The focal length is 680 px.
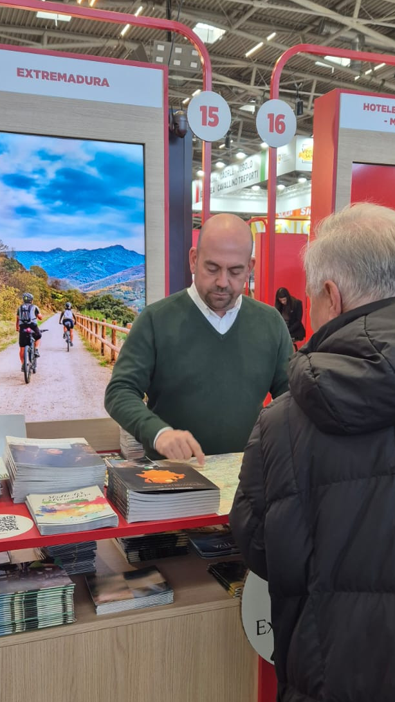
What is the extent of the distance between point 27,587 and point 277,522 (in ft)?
2.49

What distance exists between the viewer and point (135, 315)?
3.68 metres

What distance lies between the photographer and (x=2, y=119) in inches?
127

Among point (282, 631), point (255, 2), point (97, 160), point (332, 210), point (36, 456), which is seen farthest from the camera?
point (255, 2)

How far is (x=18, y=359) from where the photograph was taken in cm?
344

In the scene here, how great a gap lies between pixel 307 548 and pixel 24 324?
2.63 m

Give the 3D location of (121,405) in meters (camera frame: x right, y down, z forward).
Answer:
(-0.25, 0.18, 2.24)

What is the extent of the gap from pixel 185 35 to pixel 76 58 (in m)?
0.57

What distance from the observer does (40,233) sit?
345 cm

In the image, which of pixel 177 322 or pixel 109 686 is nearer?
pixel 109 686

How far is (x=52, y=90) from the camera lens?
10.8ft

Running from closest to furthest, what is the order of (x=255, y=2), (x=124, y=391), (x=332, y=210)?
(x=124, y=391) → (x=332, y=210) → (x=255, y=2)

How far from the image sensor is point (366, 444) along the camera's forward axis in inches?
40.4

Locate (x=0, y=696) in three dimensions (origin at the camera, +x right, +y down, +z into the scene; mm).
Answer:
(-443, 778, 1484)

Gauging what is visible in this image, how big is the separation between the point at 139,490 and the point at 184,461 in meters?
0.46

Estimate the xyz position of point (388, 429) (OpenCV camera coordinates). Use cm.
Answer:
(29, 12, 102)

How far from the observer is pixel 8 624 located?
4.93 ft

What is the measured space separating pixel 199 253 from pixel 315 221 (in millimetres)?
2142

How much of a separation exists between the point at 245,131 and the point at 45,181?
14783mm

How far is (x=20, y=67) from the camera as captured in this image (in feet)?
10.6

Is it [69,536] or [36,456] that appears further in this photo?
[36,456]

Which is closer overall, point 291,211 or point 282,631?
point 282,631

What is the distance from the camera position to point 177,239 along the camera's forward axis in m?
4.37
